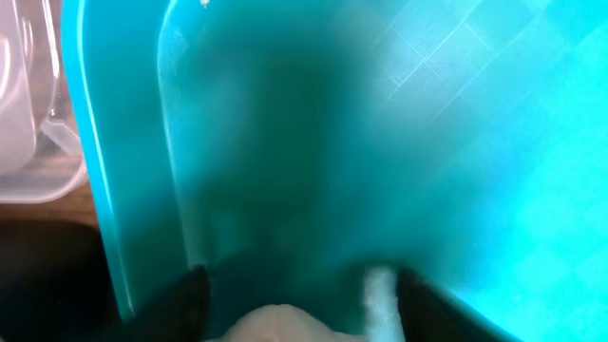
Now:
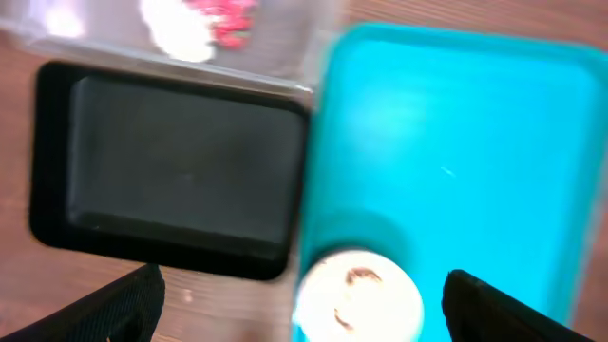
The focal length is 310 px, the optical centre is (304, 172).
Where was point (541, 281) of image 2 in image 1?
out of view
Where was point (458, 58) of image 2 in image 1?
out of view
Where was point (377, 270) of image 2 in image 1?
out of view
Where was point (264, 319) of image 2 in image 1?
out of view
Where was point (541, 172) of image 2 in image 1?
out of view
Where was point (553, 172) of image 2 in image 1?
out of view
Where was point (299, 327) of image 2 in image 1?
out of view
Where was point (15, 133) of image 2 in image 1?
out of view
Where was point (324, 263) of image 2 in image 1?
out of view
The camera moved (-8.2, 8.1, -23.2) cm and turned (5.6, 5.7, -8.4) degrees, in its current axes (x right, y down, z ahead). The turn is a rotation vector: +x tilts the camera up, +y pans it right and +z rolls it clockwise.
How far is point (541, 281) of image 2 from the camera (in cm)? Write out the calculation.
Match in image 1: out of view, so can't triangulate
Depth ≈ 35.1 cm
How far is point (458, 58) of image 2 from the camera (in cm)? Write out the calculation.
Match in image 1: out of view, so can't triangulate
Depth ≈ 31.5 cm
